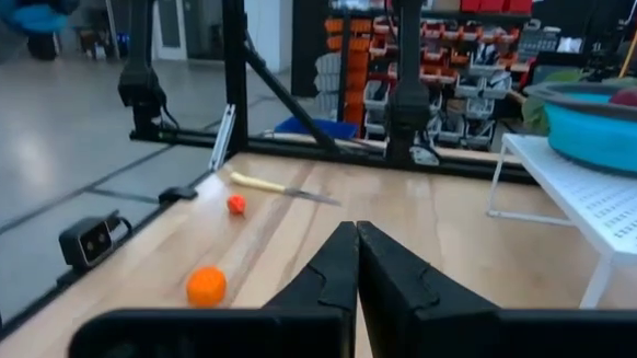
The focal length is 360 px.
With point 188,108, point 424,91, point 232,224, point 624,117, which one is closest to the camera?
point 624,117

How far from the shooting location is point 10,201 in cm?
218.9

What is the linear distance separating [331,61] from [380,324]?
275.0 cm

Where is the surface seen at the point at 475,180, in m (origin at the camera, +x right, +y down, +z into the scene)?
(0.321, 0.002, 0.720)

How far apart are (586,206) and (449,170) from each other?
41.1 cm

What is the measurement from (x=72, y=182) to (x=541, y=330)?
9.886 ft

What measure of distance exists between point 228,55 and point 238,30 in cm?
5.4

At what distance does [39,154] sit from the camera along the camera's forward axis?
9.541ft

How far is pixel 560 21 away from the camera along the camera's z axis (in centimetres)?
372.2

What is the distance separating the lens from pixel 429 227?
0.54 m

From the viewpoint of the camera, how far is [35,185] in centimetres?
240.1

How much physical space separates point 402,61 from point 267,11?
456.8 cm

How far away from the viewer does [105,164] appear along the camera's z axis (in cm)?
278.4

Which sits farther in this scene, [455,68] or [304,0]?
[304,0]

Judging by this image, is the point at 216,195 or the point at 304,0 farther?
the point at 304,0

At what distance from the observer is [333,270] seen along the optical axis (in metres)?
0.07

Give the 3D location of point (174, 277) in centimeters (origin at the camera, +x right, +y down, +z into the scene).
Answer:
(-17.0, 11.7, 41.7)

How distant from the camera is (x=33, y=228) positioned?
6.370 feet

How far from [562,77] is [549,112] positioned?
0.23 metres

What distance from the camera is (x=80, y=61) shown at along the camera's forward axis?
5049mm

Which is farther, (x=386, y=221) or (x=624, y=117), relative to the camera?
(x=386, y=221)

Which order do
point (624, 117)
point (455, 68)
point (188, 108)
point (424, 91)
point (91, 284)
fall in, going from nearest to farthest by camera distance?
point (624, 117) → point (91, 284) → point (424, 91) → point (455, 68) → point (188, 108)

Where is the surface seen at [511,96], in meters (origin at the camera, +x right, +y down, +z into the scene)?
(1.180, -0.501, 2.134)
